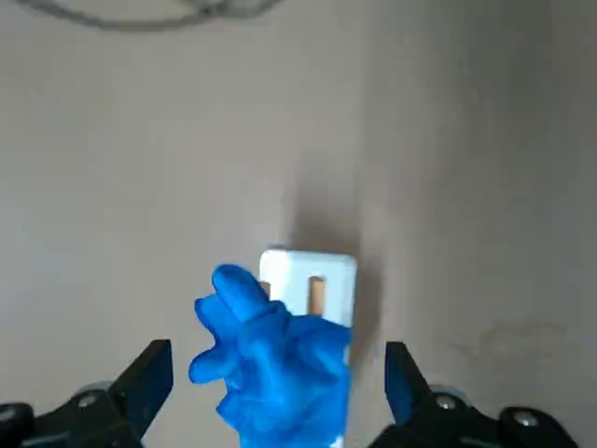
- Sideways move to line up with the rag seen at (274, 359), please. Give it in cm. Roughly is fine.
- 1cm to the left
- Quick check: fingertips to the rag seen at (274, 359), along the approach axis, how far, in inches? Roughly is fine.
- 3in
